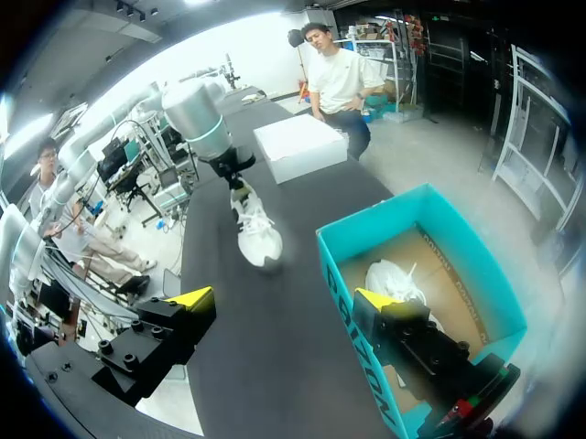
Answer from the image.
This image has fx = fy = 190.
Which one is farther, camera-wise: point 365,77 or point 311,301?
point 365,77

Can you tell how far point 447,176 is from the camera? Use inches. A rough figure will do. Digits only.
59

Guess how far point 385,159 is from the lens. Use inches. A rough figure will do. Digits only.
74

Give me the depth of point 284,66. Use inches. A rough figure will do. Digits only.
142

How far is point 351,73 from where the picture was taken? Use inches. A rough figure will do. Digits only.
42

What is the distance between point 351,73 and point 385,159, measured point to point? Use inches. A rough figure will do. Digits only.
43

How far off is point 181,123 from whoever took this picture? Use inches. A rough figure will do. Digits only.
12

